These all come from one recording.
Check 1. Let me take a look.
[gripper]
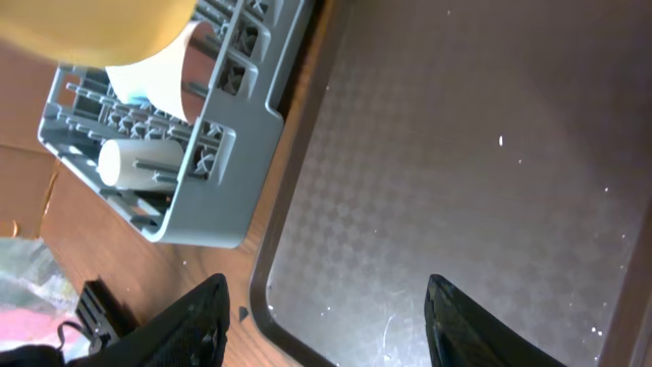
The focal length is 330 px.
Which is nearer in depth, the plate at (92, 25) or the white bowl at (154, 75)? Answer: the plate
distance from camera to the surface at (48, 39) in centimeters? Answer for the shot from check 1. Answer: ~24.2 centimetres
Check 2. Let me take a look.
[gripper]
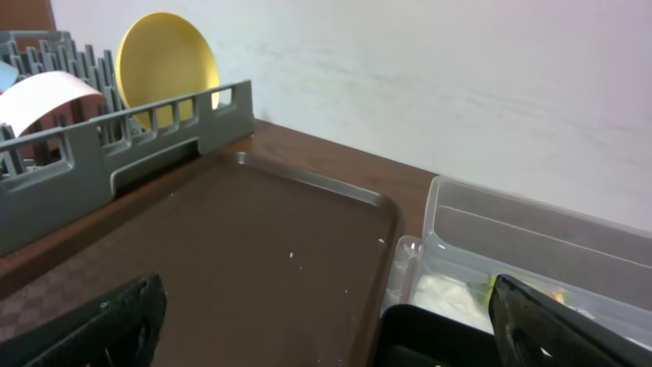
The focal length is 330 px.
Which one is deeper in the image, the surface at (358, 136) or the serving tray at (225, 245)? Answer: the surface at (358, 136)
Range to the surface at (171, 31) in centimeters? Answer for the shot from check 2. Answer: ~47.3 centimetres
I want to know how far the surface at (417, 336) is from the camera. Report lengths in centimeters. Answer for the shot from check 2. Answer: ~27.8 centimetres
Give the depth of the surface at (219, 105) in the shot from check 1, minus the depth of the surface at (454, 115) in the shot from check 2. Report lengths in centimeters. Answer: -23.3 centimetres
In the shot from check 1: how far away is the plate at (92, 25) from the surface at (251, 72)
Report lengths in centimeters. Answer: ~13.7 centimetres
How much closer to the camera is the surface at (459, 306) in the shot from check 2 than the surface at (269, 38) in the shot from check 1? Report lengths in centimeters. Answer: 5.0 centimetres
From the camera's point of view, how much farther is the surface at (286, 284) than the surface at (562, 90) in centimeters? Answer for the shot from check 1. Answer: ~11.0 centimetres
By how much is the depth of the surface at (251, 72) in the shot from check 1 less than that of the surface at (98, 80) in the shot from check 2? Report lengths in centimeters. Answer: 35.2 centimetres
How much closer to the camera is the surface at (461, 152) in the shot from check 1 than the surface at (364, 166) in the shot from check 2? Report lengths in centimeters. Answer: 32.2 centimetres
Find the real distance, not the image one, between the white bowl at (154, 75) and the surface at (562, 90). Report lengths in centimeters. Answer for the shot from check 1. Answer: ~36.9 centimetres
